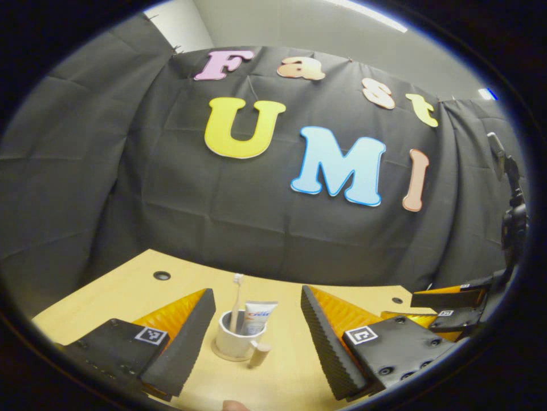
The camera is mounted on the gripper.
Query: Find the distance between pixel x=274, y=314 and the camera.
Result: 40.8cm
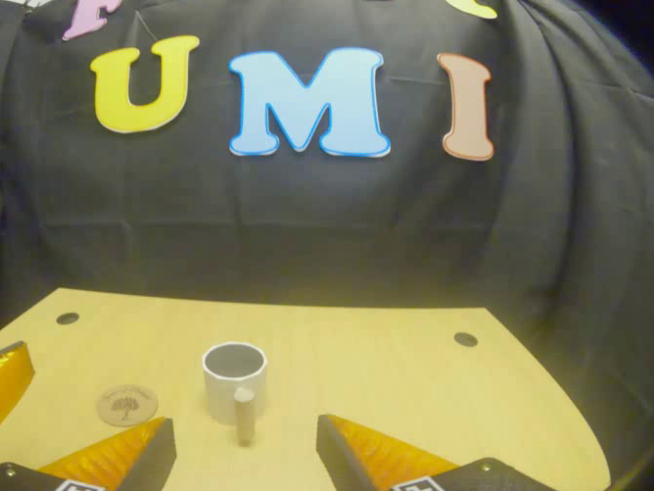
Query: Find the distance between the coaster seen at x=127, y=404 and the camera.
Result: 28.9cm
